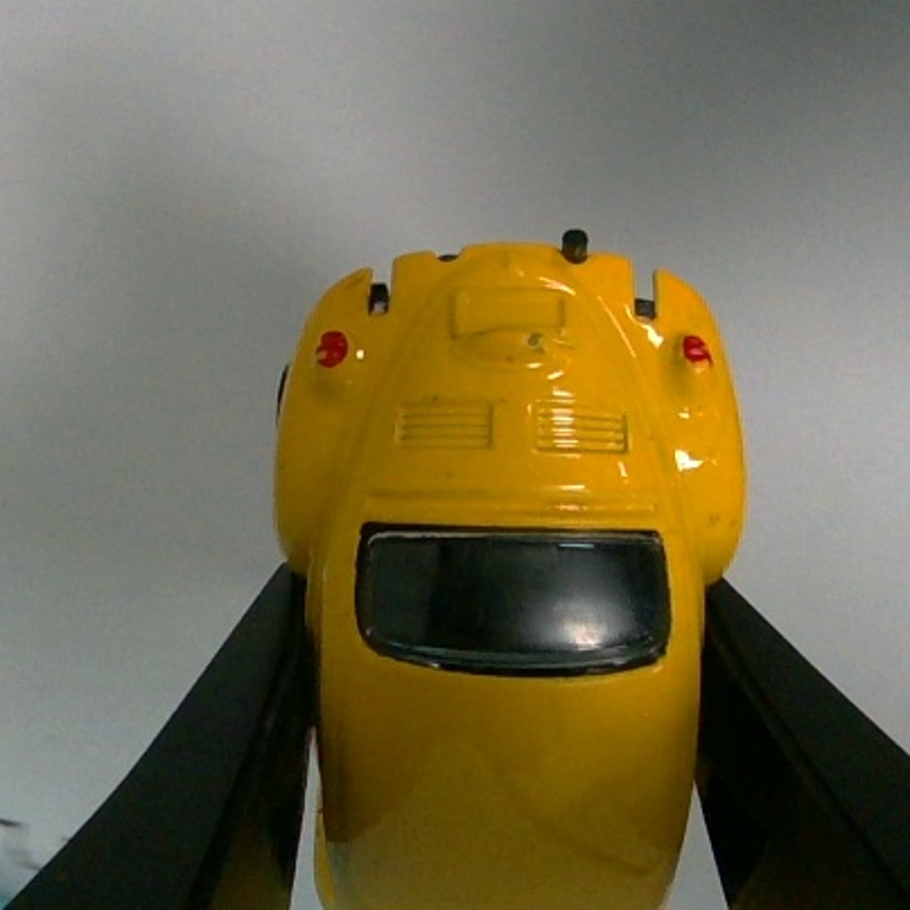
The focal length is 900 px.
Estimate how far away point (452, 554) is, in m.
0.076
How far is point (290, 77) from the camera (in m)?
0.285
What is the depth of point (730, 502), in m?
0.083
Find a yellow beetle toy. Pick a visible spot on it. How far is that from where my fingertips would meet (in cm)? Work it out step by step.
Where the fingertips would meet: pixel (473, 571), depth: about 10.2 cm
Yellow beetle toy: pixel (511, 572), depth: about 7.5 cm
Ahead = object depth - fingertip depth = 7.5 - 10.2 = -2.7 cm
Right of the fingertips: about 0.1 cm
Down from the fingertips: about -0.6 cm
Straight-line distance = sqrt(ahead^2 + right^2 + down^2) = sqrt((-2.7)^2 + 0.1^2 + (-0.6)^2) = 2.8 cm
